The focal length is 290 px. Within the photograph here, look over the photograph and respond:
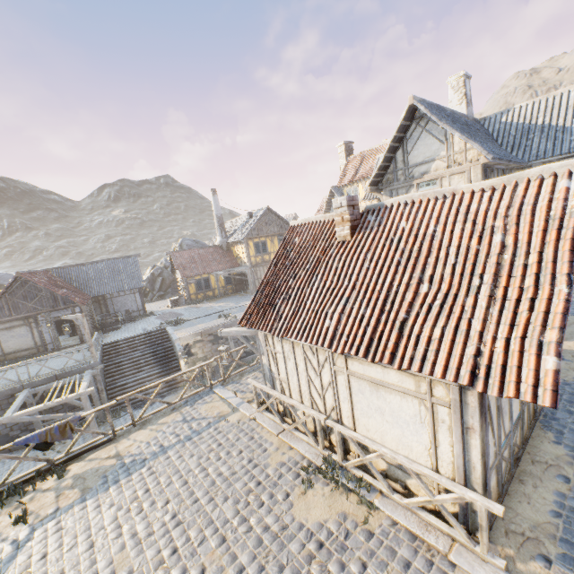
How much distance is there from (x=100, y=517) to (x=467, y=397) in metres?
8.17

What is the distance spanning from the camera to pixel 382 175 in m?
13.4

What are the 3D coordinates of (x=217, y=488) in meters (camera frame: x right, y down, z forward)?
(-1.65, 4.78, 6.82)

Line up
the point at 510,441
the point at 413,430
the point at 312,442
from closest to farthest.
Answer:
the point at 413,430, the point at 510,441, the point at 312,442

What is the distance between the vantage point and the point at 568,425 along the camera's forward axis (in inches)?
275

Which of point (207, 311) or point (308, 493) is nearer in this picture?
point (308, 493)

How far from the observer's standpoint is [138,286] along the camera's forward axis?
27.4 meters

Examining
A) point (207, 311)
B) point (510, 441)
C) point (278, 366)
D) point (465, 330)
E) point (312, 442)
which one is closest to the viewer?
point (465, 330)

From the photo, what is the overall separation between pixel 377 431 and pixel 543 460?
367 cm

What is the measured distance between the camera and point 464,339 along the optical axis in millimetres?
4648

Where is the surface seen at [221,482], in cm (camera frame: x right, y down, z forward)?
(-160, 475, 698)

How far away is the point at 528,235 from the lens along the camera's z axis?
16.0ft

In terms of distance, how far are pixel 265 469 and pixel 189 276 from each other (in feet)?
84.8

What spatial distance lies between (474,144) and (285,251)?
7.53 meters

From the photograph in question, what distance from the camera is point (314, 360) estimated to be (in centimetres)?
714

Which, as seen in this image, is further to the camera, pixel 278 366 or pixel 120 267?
pixel 120 267

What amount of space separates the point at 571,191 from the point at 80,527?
38.7 ft

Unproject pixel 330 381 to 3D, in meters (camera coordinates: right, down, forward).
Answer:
(1.03, 2.25, 6.82)

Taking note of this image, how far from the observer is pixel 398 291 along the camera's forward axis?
19.9 feet

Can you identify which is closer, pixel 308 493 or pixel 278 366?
pixel 308 493

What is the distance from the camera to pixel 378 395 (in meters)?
5.83

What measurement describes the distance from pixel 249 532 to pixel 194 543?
1099mm

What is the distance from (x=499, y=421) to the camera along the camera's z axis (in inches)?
203
